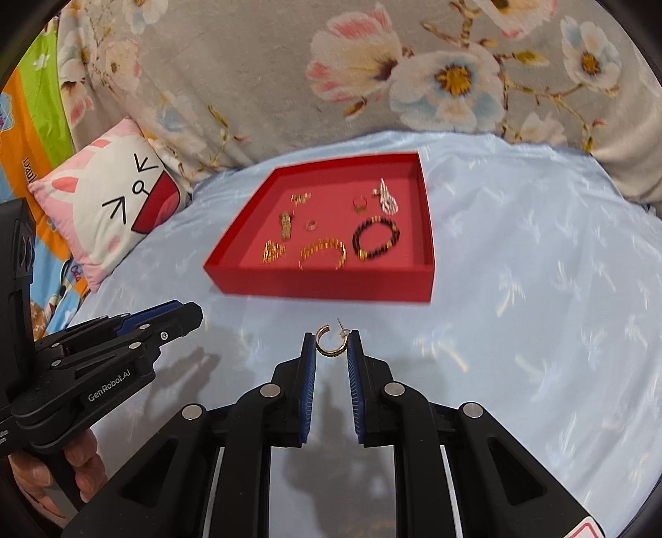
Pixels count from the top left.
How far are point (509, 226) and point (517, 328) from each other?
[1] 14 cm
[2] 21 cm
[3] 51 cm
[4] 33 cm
1
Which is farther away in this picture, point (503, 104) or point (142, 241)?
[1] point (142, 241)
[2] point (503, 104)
1
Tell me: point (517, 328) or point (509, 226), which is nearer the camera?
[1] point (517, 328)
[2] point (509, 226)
1
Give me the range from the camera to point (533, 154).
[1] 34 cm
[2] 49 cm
1
